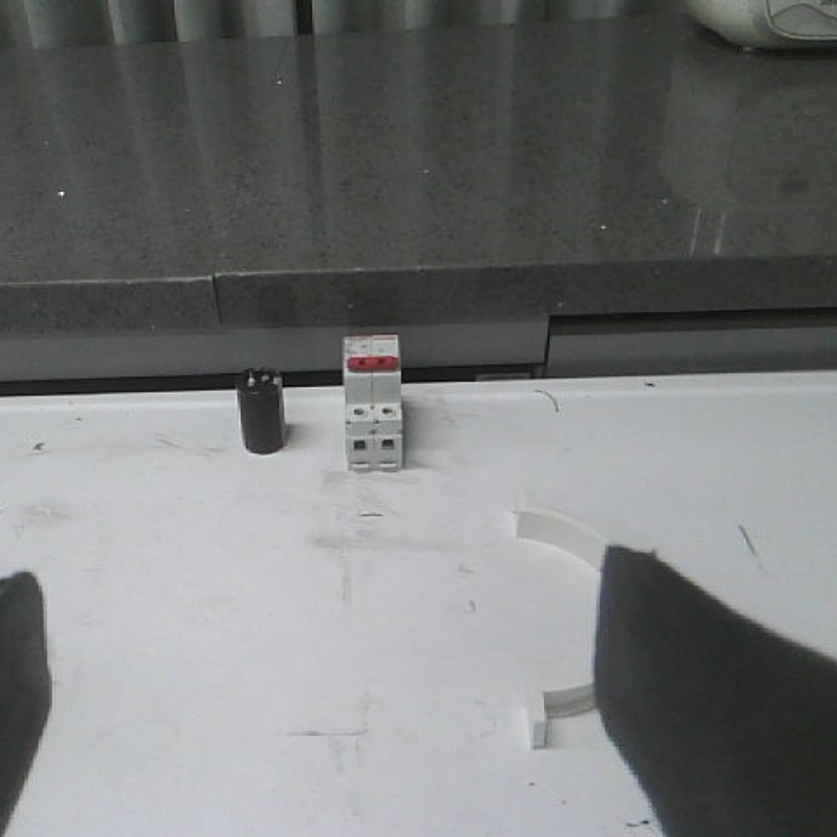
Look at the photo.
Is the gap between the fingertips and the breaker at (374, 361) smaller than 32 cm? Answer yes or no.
no
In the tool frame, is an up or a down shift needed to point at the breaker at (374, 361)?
down
